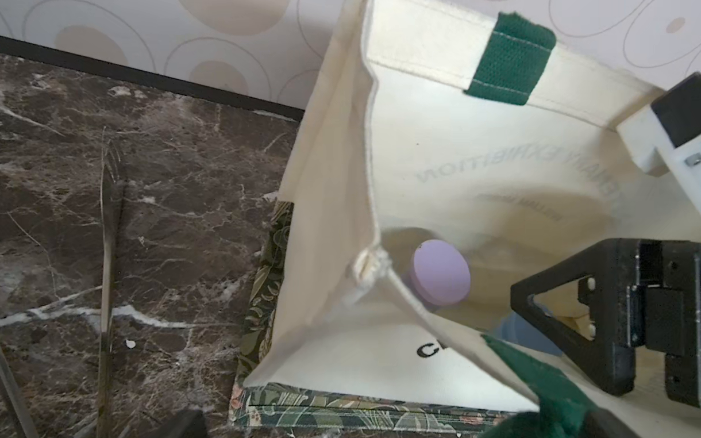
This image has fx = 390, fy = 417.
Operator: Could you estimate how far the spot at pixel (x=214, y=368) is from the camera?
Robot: 0.279 metres
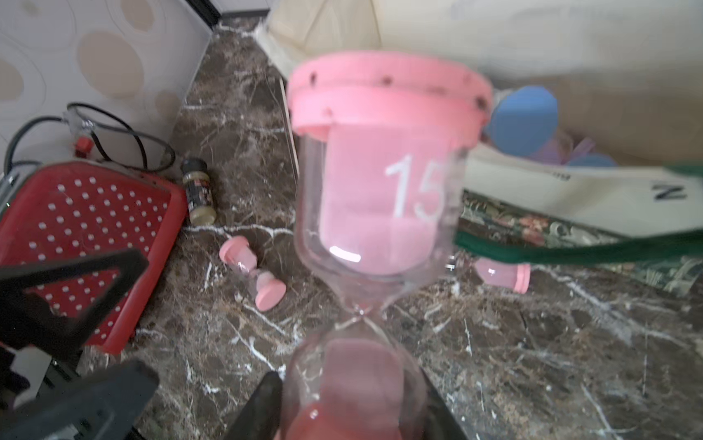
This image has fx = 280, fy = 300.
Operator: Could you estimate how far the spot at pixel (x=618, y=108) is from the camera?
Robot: 0.257 metres
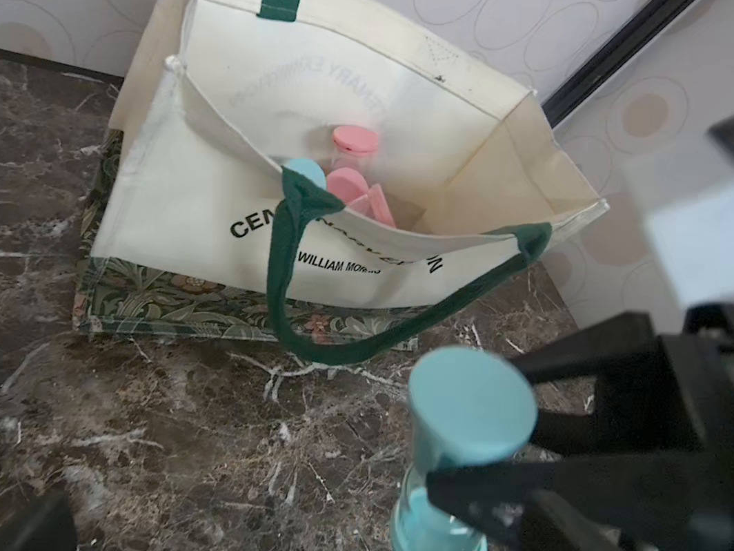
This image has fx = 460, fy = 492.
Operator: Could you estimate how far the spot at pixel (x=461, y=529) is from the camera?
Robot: 0.189 metres
